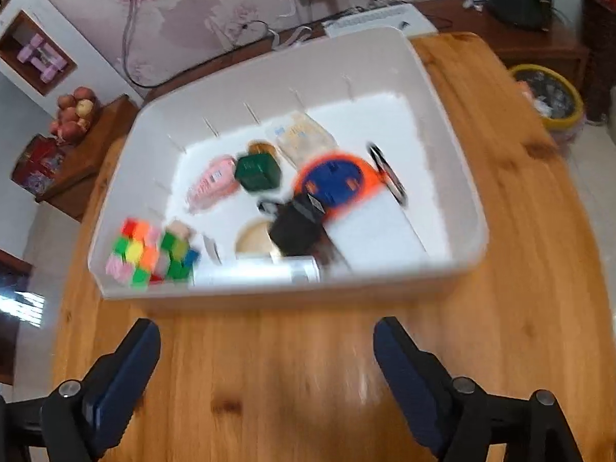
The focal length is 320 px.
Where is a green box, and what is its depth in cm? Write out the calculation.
Position in the image: (258, 172)
Endpoints: (234, 176), (280, 169)
Size in the image = sqrt((280 - 234)^2 + (176 - 169)^2) = 47 px
Actual size ≈ 4.5 cm
Depth = focal length * actual size / size in the image = 320 * 4.5 / 47 = 30.6 cm
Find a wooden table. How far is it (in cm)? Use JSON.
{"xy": [314, 412], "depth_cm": 20.9}
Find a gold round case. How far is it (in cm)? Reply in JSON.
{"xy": [250, 238], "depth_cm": 27.8}
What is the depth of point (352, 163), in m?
0.246
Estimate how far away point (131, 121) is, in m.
1.127
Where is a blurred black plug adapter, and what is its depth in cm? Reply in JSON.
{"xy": [296, 225], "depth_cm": 21.3}
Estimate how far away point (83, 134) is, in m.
1.071
